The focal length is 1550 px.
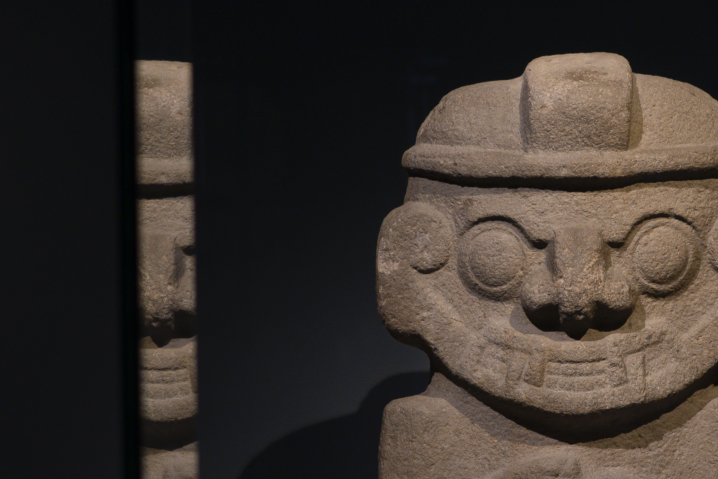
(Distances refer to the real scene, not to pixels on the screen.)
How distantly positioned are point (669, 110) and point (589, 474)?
78 cm

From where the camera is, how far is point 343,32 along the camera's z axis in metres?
2.56

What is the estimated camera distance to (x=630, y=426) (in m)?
3.24

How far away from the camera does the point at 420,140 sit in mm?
3224

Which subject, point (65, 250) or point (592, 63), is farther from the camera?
point (65, 250)

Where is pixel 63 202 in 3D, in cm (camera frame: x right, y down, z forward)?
(-77, -10, 417)

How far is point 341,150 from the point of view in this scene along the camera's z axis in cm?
269

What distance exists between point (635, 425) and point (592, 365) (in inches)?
7.3

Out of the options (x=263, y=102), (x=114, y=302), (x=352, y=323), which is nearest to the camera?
(x=263, y=102)

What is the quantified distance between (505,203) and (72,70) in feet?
4.80

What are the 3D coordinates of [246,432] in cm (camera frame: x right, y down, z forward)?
(-16, 29, 232)

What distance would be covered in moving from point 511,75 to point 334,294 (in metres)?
0.69

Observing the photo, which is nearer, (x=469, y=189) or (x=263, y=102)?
(x=263, y=102)

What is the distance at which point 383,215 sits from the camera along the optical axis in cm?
323

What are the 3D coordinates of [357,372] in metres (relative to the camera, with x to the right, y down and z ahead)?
(0.00, 0.25, 2.90)

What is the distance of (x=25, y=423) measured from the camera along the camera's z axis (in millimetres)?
4179

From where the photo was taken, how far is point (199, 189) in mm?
2239

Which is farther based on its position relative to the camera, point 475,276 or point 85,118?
point 85,118

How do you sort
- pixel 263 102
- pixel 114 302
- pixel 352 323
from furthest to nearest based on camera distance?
pixel 114 302 → pixel 352 323 → pixel 263 102

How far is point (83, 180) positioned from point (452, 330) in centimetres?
135

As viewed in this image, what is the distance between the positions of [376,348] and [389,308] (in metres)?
0.15

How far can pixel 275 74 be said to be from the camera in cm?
237

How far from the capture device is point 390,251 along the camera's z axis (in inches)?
130
